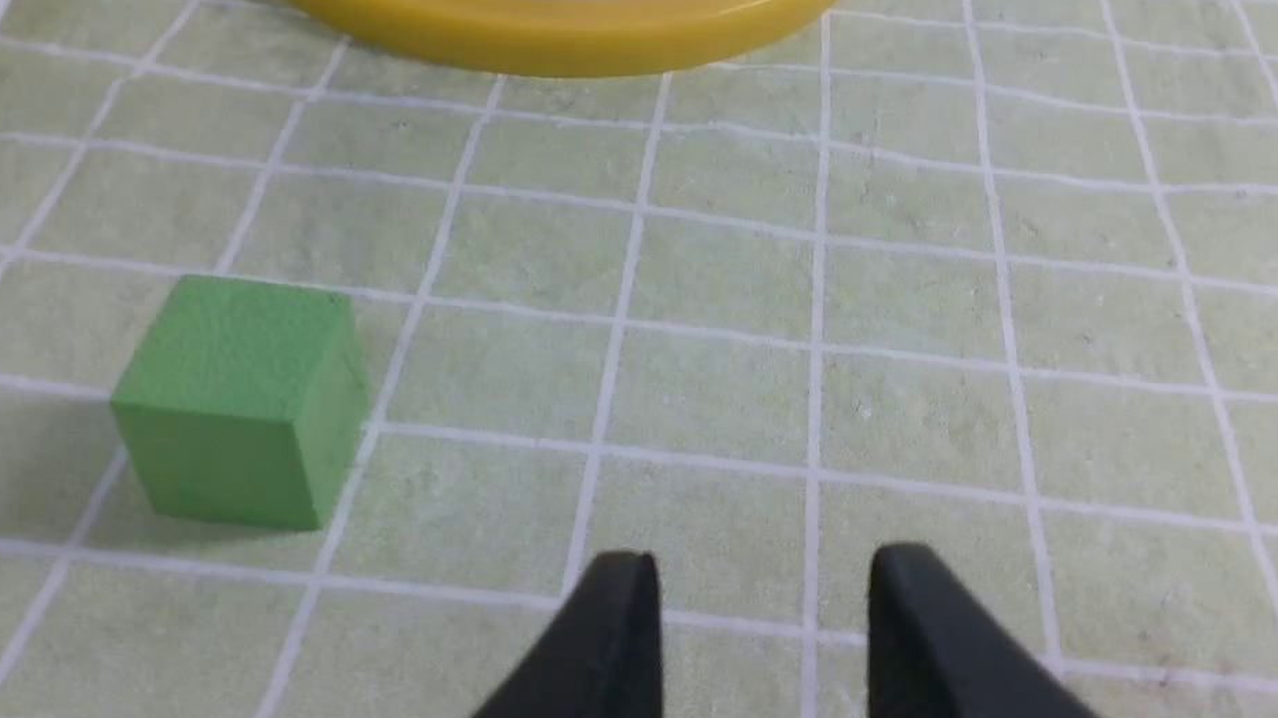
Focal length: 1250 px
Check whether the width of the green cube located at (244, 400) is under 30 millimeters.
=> No.
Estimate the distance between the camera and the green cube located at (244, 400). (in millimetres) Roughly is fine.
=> 230
